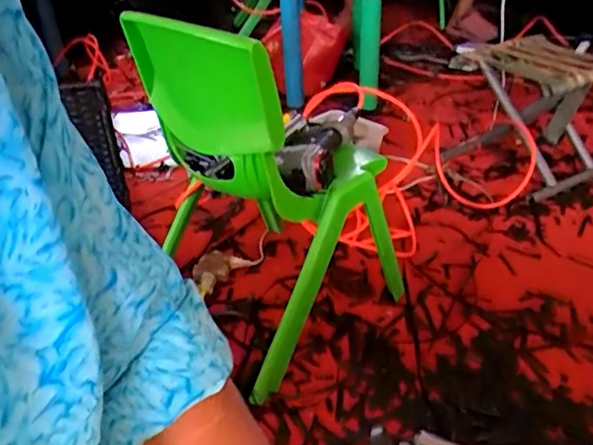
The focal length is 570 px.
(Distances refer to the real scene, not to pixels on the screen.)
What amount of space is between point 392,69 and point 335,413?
5.432 ft

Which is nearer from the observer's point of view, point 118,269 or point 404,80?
point 118,269

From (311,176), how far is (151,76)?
0.983ft

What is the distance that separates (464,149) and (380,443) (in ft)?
3.977

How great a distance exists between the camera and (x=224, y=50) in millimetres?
679

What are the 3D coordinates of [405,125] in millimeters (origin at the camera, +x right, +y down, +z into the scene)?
(299, -266, 1561)

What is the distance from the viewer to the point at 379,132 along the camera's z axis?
1.598 metres

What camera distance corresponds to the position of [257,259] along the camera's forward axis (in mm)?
1166

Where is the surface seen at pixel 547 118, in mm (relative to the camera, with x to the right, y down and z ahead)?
(721, -299, 1631)

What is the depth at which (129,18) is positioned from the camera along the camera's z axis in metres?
0.803

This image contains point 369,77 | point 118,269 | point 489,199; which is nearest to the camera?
point 118,269

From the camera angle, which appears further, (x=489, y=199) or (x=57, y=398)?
(x=489, y=199)

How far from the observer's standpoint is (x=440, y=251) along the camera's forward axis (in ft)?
3.977

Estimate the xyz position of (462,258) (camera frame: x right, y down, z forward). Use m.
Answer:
(0.341, 0.073, 1.165)

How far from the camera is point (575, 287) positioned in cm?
104.7

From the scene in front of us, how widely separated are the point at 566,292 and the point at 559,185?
0.409m

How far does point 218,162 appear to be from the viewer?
0.881 meters

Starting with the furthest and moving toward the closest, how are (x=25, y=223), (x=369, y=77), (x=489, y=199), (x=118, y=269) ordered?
(x=369, y=77), (x=489, y=199), (x=118, y=269), (x=25, y=223)

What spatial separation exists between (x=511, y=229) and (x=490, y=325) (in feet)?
1.053

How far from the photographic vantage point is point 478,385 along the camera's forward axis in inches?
34.76

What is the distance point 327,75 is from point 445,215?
2.978 feet

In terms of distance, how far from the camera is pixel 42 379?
21.2 cm

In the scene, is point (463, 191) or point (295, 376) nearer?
point (295, 376)
